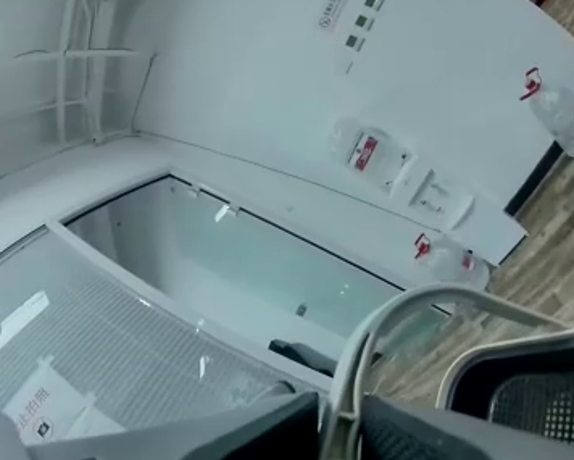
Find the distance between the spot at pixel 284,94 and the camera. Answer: 1490 millimetres.
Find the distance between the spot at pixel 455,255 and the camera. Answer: 1154 millimetres.
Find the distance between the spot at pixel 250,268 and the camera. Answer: 1970 millimetres.
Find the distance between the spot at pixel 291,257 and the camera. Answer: 1692 millimetres.
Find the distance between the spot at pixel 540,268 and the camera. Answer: 760 millimetres.
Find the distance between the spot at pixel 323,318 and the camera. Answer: 1916 millimetres.
